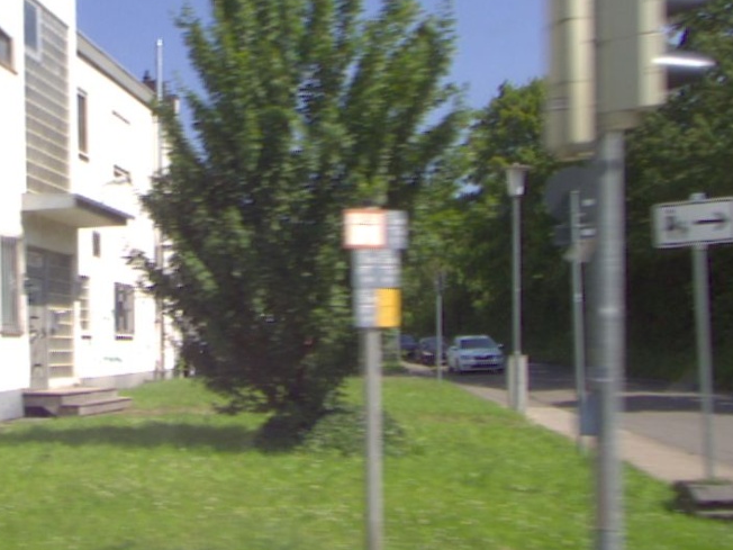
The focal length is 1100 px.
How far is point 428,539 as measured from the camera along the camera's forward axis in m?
7.33

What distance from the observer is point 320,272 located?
11.2 metres

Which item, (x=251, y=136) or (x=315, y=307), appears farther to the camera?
(x=315, y=307)

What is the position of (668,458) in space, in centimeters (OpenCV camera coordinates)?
(368, 228, 1529)

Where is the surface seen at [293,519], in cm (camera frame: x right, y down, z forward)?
(-51, 165, 784)

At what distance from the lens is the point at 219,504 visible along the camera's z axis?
8.25 metres

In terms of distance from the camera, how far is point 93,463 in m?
10.1

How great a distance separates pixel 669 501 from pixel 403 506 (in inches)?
108

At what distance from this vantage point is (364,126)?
37.2 ft

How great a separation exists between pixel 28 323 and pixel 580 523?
1177 cm

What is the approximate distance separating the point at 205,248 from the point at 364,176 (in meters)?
1.96

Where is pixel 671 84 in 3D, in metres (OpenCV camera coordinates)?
(1.09, -0.67, 4.67)

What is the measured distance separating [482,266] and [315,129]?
54163 millimetres

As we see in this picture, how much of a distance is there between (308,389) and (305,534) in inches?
182

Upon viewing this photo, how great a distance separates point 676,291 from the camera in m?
43.5

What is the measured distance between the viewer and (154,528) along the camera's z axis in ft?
23.9

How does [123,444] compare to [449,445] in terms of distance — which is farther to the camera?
[449,445]

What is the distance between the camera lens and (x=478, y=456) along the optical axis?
12801 millimetres

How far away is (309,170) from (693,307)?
32580mm

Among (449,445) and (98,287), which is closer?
(449,445)

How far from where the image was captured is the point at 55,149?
1985 centimetres

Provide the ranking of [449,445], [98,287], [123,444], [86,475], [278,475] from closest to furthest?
[86,475], [278,475], [123,444], [449,445], [98,287]

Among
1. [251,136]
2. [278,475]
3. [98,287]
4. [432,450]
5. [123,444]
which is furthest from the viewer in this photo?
[98,287]
